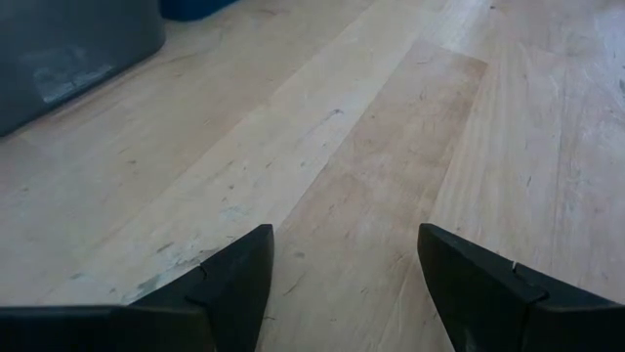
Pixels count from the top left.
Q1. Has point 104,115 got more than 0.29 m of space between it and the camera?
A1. No

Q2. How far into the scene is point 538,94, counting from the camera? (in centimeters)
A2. 18.6 cm

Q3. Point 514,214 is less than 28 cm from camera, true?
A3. Yes

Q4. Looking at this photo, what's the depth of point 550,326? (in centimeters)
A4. 5.4 cm

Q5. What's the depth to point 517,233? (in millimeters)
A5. 125 mm

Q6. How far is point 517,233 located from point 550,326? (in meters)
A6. 0.081 m

